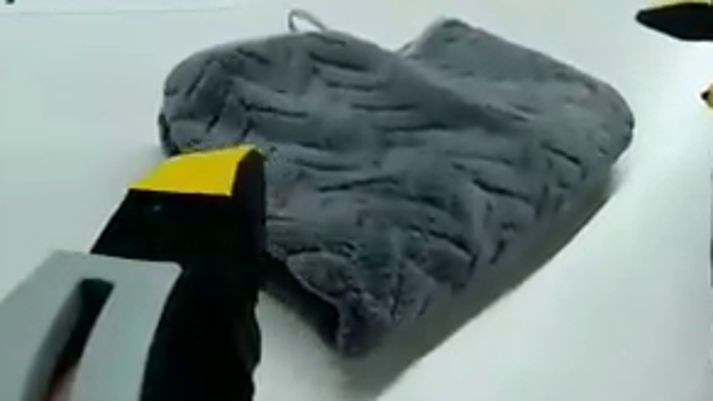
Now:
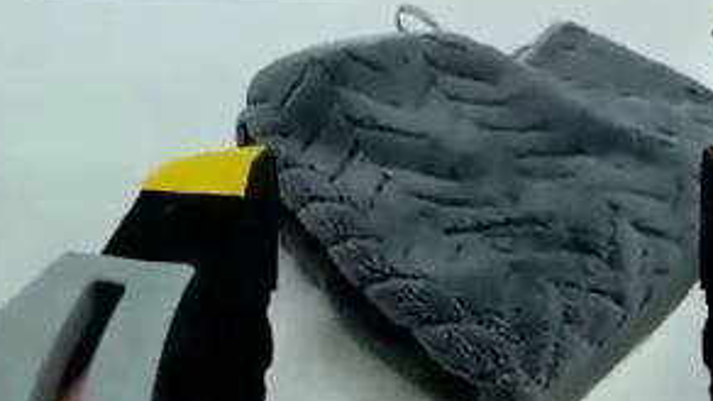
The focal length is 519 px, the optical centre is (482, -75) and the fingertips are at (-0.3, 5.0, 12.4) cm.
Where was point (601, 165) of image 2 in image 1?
[454, 136]
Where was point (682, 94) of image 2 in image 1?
[551, 76]
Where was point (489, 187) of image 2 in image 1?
[357, 154]
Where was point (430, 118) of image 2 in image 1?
[311, 101]
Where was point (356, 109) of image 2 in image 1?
[248, 96]
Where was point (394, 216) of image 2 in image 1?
[277, 178]
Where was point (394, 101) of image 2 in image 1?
[280, 88]
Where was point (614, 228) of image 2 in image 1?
[457, 185]
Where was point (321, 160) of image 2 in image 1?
[221, 136]
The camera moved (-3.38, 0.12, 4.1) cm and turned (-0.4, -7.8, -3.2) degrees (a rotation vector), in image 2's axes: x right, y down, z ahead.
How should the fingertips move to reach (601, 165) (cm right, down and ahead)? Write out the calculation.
Same point in image 1: (454, 136)
Lens distortion: too large to triangulate
Depth ≈ 18.3 cm
Right of the camera ≈ 4.7 cm
Down from the camera ≈ 9.3 cm
Offset = (right, down, depth) − fingertips = (4.7, 9.3, 18.3) − (-0.3, 5.0, 12.4) = (5.0, 4.3, 5.9) cm
Between the fingers? no
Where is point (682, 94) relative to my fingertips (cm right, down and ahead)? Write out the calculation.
Same point in image 1: (551, 76)
Lens distortion: too large to triangulate
Depth ≈ 26.9 cm
Right of the camera ≈ 11.4 cm
Down from the camera ≈ 9.6 cm
Offset = (right, down, depth) − fingertips = (11.4, 9.6, 26.9) − (-0.3, 5.0, 12.4) = (11.7, 4.6, 14.5) cm
Between the fingers? no
